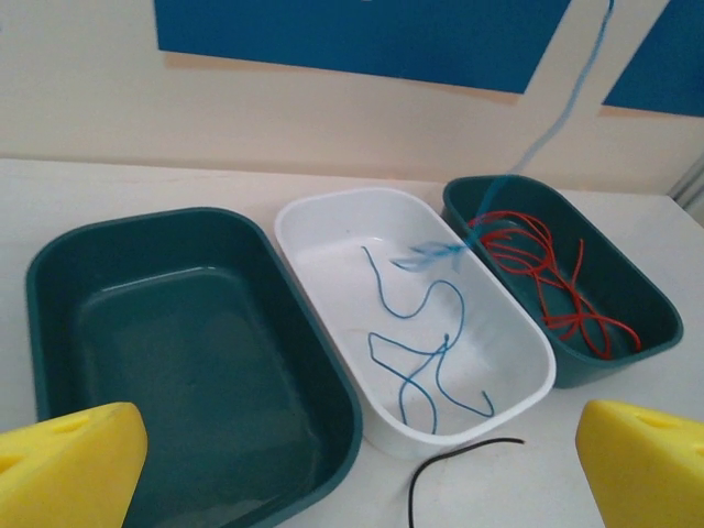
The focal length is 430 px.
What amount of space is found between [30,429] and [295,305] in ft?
0.784

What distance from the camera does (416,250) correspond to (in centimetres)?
44.8

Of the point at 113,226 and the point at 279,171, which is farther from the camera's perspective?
the point at 279,171

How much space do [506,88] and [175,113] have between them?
0.383 m

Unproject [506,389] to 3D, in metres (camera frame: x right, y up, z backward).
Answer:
(0.128, -0.106, -0.360)

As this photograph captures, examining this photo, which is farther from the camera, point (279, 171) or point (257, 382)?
point (279, 171)

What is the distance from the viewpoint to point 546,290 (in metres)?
0.473

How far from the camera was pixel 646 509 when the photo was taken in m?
0.074

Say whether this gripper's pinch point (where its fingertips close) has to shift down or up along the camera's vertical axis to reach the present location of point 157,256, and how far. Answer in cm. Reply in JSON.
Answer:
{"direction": "up", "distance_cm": 4.0}

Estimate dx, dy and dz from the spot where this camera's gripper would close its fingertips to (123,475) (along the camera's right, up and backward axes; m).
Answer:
(-0.048, -0.009, 0.006)

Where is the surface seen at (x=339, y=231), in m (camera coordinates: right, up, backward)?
(-0.014, 0.033, -0.444)

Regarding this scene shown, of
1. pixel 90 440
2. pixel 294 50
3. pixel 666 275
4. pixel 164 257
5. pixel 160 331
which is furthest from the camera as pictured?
pixel 666 275

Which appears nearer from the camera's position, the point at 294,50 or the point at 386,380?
the point at 386,380

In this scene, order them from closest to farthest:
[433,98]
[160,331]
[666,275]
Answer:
[160,331] → [433,98] → [666,275]

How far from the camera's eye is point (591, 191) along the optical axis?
0.664m

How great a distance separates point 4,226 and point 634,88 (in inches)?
28.72

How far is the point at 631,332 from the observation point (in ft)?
1.396

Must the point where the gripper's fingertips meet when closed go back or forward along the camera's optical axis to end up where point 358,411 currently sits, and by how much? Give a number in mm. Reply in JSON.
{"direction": "forward", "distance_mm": 170}

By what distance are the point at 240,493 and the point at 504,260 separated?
0.358 metres

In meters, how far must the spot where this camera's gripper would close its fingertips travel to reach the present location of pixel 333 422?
0.209

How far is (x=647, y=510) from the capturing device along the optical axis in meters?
0.073

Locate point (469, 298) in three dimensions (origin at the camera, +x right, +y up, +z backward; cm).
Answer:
(10.7, -3.2, -39.8)

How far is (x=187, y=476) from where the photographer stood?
27.5 centimetres

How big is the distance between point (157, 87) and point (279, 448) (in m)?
0.361

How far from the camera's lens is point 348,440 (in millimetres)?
261

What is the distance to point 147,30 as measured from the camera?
1.281ft

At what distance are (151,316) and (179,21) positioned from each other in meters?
0.267
